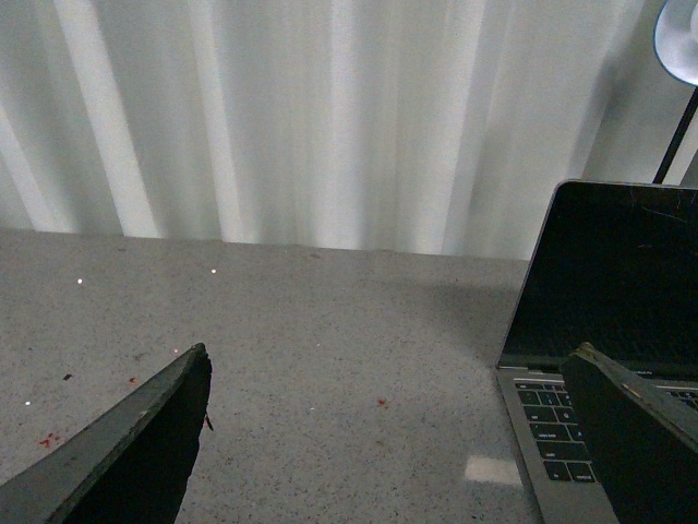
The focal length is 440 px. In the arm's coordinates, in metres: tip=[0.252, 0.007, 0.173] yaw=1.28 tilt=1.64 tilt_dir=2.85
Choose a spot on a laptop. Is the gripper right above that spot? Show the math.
Laptop: at (600, 296)
Where the gripper would land: below the image
Error right in the image ≈ 0.213 m
Error up in the image ≈ 0.244 m
Image right, in the arm's axes = (cos(yaw), sin(yaw)) = (cos(1.28), sin(1.28)) = (0.287, 0.958)
Image up, in the arm's axes = (-sin(yaw), cos(yaw)) = (-0.958, 0.287)
Move = error right · image right + error up · image up = 0.213 · (0.287, 0.958) + 0.244 · (-0.958, 0.287) = (-0.173, 0.274) m
Target = tip + move = (0.252, 0.007) + (-0.173, 0.274) = (0.079, 0.281) m
Length of the move = √((-0.173)² + 0.274²) = 0.324 m
Lined up (within 0.02 m)? 0.324 ≥ 0.02, so no
